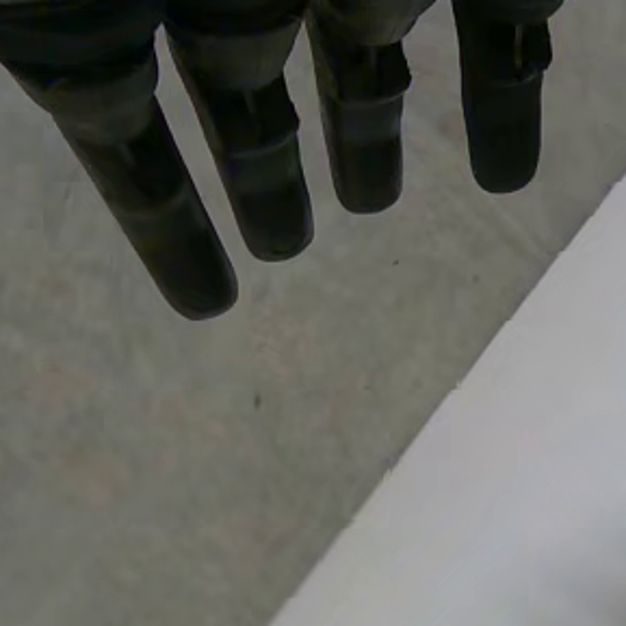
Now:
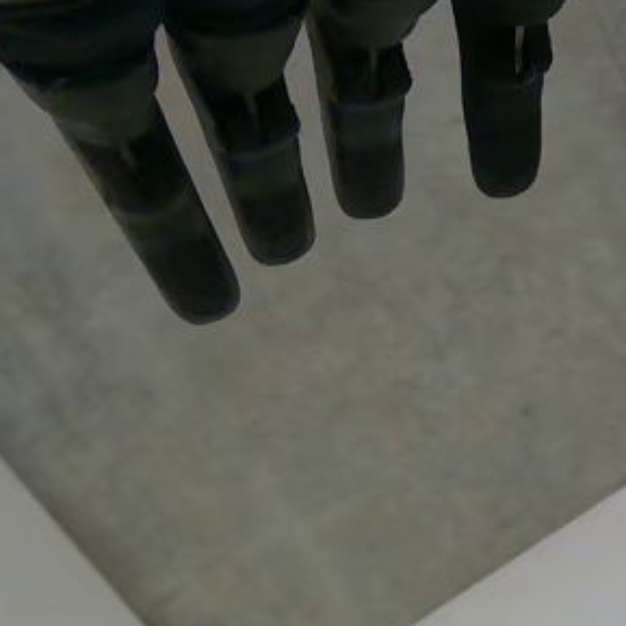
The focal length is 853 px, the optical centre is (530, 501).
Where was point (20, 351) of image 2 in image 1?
out of view
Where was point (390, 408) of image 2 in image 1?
[78, 450]
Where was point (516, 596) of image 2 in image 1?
out of view
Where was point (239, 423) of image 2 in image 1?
out of view
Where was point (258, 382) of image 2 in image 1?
out of view
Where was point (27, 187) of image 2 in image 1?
out of view
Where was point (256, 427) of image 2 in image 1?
out of view
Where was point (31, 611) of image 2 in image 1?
out of view
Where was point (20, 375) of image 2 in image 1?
out of view
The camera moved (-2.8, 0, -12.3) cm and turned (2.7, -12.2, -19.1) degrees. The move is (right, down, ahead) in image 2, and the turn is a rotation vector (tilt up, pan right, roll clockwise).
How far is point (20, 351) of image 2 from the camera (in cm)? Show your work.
Match in image 1: out of view, so can't triangulate
Depth ≈ 63.6 cm
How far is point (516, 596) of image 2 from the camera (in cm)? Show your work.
Match in image 1: out of view, so can't triangulate
Depth ≈ 65.5 cm
